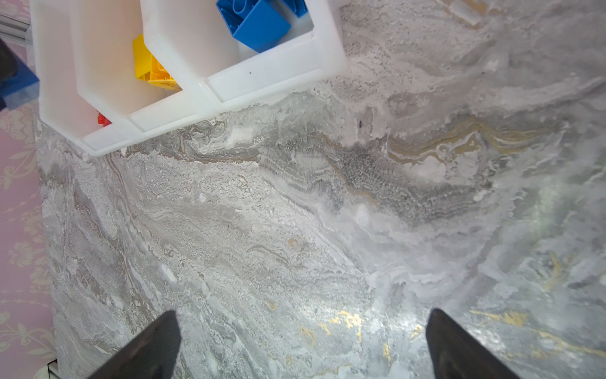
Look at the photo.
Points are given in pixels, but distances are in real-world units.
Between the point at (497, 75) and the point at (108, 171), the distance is 47.3cm.
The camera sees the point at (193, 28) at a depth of 18.6cm.
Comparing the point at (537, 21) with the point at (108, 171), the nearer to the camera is the point at (537, 21).
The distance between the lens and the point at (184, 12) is 18.0cm.
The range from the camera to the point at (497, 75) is 13.9cm.
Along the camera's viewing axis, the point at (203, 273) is 28.1cm out.
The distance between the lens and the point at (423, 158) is 16.1cm.
